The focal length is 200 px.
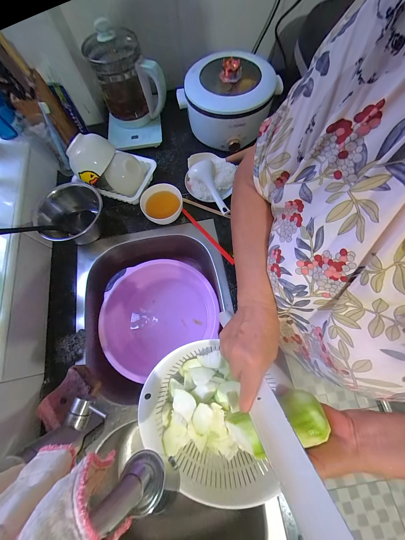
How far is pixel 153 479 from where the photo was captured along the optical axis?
20.1 centimetres

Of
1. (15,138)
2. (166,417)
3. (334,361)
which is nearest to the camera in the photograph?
(334,361)

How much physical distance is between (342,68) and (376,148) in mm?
71

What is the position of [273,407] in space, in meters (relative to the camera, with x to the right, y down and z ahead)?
(0.085, 0.164, 0.236)

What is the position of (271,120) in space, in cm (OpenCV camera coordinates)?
(8.4, -18.1, 24.0)

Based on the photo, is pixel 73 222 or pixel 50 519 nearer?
pixel 50 519

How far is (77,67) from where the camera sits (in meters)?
0.55

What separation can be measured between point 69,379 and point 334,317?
1.705 ft

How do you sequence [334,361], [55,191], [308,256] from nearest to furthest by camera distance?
[308,256] < [334,361] < [55,191]

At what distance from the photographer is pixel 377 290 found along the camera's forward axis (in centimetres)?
19.5

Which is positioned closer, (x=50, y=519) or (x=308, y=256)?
(x=50, y=519)

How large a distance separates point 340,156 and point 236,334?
0.23m

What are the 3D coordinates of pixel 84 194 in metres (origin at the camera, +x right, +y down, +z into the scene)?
(-0.333, -0.214, 0.561)

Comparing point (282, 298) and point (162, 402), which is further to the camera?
point (162, 402)

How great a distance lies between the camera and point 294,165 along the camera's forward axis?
228 millimetres

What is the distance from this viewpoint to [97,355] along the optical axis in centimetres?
50.6

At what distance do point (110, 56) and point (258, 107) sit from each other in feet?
1.31

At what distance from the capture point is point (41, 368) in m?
0.47

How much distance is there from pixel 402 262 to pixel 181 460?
1.500 feet

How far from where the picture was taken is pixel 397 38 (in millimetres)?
132

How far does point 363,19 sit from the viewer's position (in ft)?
0.47

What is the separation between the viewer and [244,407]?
0.891ft

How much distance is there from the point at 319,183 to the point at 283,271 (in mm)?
108
